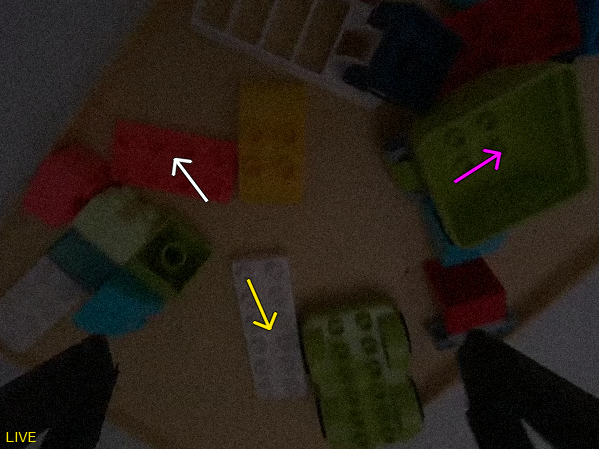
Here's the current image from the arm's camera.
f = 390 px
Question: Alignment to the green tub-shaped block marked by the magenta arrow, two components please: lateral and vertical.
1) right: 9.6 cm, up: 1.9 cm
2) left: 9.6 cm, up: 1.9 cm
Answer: 1

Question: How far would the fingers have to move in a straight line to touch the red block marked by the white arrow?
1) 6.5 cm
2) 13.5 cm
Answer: 2

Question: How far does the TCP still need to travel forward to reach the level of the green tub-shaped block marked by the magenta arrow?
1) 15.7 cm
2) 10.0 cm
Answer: 2

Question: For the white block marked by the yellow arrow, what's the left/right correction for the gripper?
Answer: Left: 1.1 cm.

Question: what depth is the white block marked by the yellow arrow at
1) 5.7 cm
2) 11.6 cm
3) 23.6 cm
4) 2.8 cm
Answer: 3

